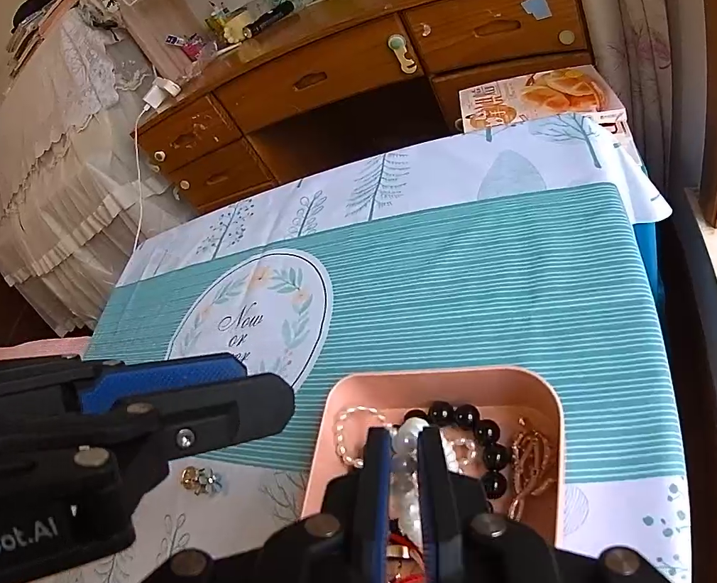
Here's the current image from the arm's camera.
### How far does the small gold earring located at (197, 478) lie from the point of view of this shot? [centimeters]
30.6

### How far does pixel (343, 133) lie from the point of view of this shot? [centimeters]
118.8

### How far does pixel (318, 571) lie from the point of view of this shot? [centimeters]
6.8

### How far does pixel (542, 340) lie from the point of view of this shot? [centimeters]
24.9

### How far does pixel (321, 524) lie from the point of view of this shot? [centimeters]
7.6

### How far does pixel (256, 33) lie from the point of view of this shot? [centimeters]
115.0

